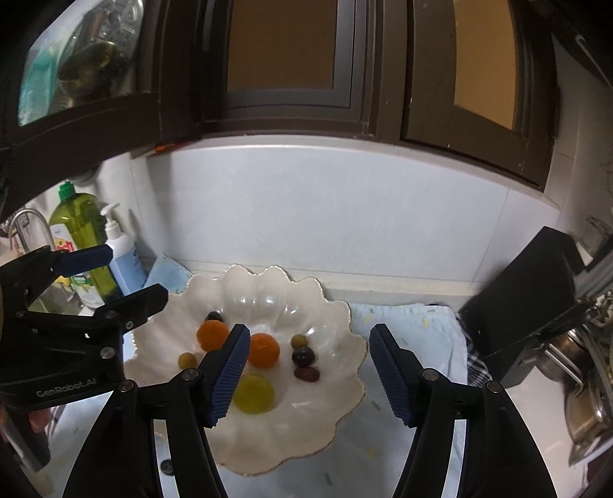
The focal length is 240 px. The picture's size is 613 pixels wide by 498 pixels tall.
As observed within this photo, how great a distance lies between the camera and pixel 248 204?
31.1 cm

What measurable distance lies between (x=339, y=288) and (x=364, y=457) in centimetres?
25.1

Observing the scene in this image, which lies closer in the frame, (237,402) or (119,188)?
(237,402)

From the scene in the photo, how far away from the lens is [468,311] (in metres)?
0.339

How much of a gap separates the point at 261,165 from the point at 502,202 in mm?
364

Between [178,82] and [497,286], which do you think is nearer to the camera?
[178,82]

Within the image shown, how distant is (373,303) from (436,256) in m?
0.130

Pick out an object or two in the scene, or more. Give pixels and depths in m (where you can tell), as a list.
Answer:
- white pump bottle (120, 252): 0.295 m
- light blue cloth (414, 326): 0.332 m
- white scalloped bowl (345, 337): 0.274 m
- black block (525, 295)
- green dish-soap bottle (82, 229)
- yellow-green fruit (253, 394): 0.214 m

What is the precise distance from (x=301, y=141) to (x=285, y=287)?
0.678 ft

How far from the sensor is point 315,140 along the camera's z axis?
0.286 meters

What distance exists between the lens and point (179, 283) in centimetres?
36.9

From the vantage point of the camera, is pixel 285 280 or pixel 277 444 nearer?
pixel 277 444

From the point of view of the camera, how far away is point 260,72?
320 mm

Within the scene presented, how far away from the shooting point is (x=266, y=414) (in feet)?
0.746

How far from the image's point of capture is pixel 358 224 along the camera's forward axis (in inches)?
12.58

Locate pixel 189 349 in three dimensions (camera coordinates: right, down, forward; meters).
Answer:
(-0.169, 0.121, 0.285)

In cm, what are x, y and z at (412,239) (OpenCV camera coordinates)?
(15.3, -3.6, 32.6)

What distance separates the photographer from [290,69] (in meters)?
0.317
